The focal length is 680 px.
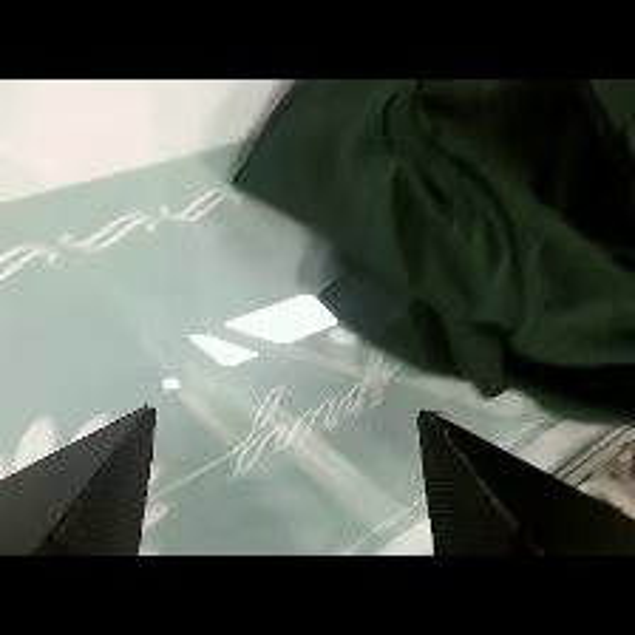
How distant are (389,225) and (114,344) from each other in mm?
112

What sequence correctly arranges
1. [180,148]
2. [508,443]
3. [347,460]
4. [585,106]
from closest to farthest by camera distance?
[180,148]
[585,106]
[347,460]
[508,443]

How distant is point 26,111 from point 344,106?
111mm

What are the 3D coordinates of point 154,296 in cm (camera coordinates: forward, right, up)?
(25.1, -5.2, 1.2)

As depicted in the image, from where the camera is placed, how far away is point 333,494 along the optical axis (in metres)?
0.37

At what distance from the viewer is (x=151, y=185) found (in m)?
0.23

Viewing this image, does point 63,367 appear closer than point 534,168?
Yes

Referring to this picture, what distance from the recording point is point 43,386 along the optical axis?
0.777 ft

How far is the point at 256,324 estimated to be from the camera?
285 mm

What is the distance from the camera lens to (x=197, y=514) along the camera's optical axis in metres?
0.31

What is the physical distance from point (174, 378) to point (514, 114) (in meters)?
0.19

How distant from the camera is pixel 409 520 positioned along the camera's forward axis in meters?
0.43

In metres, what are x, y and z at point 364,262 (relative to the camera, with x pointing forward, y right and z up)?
(0.284, 0.029, 0.028)

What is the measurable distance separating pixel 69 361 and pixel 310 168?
111 mm

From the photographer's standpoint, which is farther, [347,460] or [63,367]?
[347,460]

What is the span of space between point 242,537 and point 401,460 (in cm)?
10.9

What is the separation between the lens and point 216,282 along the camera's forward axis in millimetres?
265

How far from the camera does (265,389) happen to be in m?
0.30

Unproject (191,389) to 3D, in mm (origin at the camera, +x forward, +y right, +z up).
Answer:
(278, -42, -25)

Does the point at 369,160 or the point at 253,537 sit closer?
the point at 369,160

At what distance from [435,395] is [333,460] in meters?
0.07

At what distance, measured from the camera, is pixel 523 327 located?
292mm

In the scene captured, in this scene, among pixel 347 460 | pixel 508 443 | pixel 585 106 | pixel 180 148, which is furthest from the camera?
pixel 508 443
